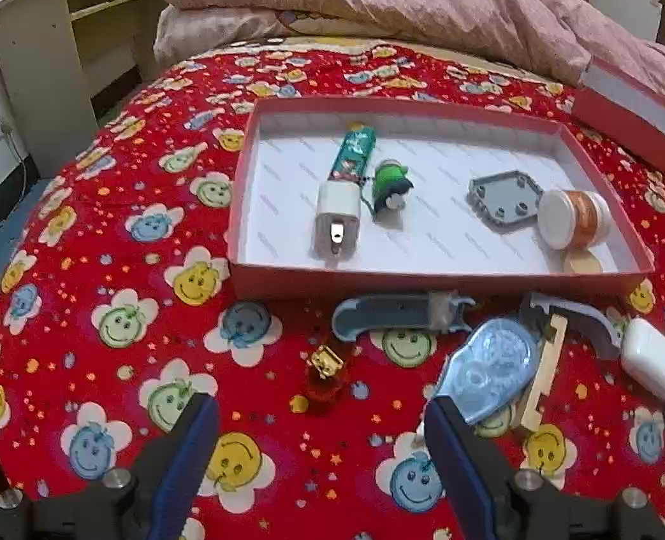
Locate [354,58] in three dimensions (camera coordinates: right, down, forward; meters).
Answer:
(0.033, -0.296, 0.487)

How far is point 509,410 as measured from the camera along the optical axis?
0.180 m

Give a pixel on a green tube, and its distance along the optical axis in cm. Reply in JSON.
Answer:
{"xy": [353, 151], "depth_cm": 28.1}

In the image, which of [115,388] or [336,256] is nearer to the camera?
[115,388]

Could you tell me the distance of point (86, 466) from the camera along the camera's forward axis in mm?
146

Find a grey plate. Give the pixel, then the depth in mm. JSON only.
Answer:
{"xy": [505, 199], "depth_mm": 268}

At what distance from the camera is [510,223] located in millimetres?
252

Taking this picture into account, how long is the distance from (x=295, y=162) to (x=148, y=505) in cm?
25.9

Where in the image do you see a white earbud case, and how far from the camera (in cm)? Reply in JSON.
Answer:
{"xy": [651, 358], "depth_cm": 18.1}

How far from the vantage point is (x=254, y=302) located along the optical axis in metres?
0.213

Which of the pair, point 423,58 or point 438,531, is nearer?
point 438,531

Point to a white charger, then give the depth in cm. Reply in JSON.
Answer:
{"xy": [335, 218], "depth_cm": 22.1}

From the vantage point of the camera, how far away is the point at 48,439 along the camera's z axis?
0.151m

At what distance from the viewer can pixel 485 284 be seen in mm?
199

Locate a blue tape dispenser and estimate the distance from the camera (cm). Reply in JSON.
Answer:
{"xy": [494, 367], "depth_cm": 18.4}

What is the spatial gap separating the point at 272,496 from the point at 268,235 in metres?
0.151

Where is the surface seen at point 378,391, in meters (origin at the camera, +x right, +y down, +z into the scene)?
(0.023, 0.060, 0.186)

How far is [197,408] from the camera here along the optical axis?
0.102 meters

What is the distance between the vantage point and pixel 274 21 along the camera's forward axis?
2.168 feet

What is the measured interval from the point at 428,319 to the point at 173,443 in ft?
0.484

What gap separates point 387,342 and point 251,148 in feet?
0.553

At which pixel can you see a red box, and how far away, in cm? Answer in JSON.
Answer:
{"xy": [431, 283], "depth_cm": 19.5}
